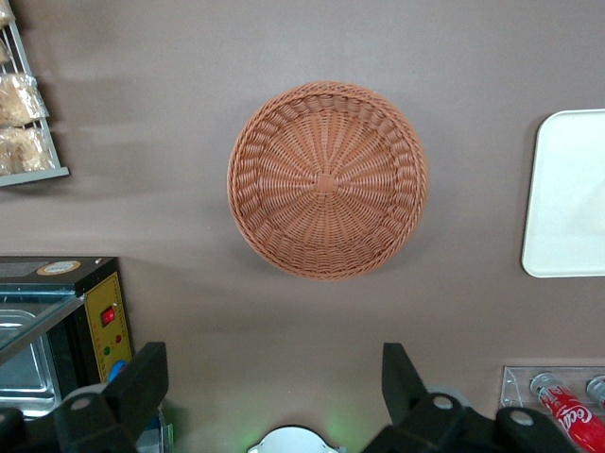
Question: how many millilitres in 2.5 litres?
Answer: There are 2500 millilitres in 2.5 litres.

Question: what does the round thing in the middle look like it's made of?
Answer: It looks like woven wicker or a similar wicker-style material.

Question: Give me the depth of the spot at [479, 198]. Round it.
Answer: roughly 0.59 metres

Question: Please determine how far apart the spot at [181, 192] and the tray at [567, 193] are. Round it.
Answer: roughly 0.62 metres

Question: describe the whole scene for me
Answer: A plain grey-brown surface holds a round woven basket, with a white rectangular tray to the right and a rack of bagged food at the upper left. A black and yellow machine with a red switch sits at the lower left, and red cans lie in a clear holder at the lower right. Black gripper fingers and a white rounded object show along the bottom edge.

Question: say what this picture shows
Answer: A view past two black gripper fingers onto a grey-brown surface with a few items spread around on it.

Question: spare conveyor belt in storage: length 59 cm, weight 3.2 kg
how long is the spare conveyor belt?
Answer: The spare conveyor belt is 59 cm long.

